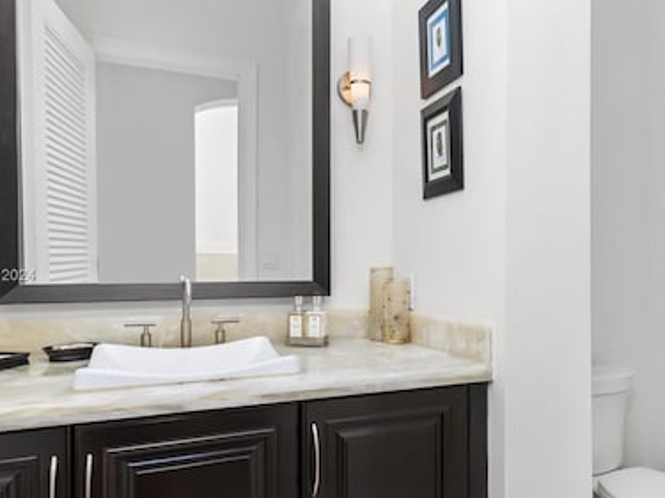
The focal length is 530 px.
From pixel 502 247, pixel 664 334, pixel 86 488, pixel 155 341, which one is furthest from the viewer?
pixel 664 334

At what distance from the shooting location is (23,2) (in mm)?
1625

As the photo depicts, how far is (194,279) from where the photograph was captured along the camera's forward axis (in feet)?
5.67

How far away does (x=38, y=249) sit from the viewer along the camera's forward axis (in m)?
1.61

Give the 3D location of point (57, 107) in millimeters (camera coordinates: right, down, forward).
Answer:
(-800, -412, 1659)

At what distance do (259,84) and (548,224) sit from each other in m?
1.07

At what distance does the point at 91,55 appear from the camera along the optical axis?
5.58ft

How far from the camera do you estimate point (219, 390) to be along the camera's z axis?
1.12m

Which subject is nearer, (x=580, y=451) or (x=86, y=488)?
(x=86, y=488)

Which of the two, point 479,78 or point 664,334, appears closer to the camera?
point 479,78

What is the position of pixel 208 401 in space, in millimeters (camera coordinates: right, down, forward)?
(-253, 318, 1107)

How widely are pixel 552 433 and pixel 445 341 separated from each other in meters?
0.37

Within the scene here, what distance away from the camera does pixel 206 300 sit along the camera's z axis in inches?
68.1

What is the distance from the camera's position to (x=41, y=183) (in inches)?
64.4

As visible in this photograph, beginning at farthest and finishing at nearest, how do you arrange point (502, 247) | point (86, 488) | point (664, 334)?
point (664, 334), point (502, 247), point (86, 488)

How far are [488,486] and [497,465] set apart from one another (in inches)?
3.1

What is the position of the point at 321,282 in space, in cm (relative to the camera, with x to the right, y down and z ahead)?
(-3, 12, 183)

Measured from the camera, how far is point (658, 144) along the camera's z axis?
86.1 inches

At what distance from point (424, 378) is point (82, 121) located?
1.26m

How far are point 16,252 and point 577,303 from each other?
5.12ft

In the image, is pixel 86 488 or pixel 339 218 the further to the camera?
pixel 339 218

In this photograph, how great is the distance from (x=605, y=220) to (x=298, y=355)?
1.58m

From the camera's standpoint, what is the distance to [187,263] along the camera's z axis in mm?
1726
